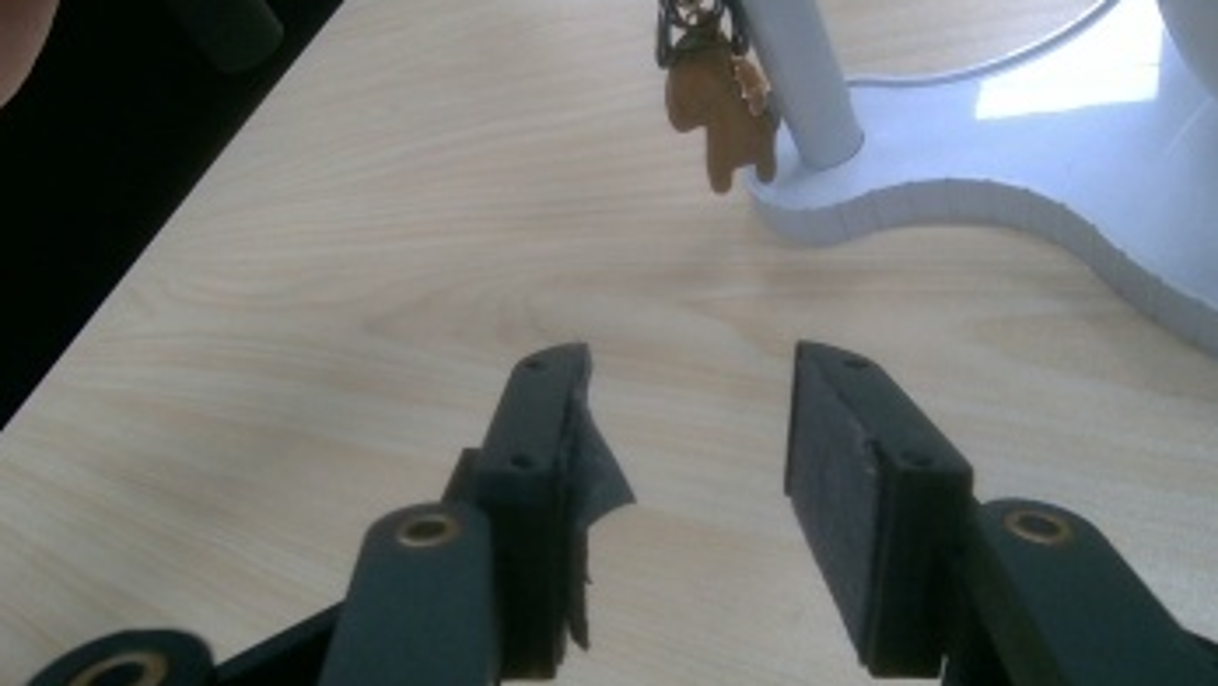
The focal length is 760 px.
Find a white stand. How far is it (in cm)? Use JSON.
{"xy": [1072, 145], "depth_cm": 18.9}
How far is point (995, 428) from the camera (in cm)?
17.6
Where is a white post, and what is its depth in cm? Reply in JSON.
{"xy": [817, 134], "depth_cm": 22.2}
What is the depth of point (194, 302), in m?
0.43
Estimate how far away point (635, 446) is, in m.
0.23
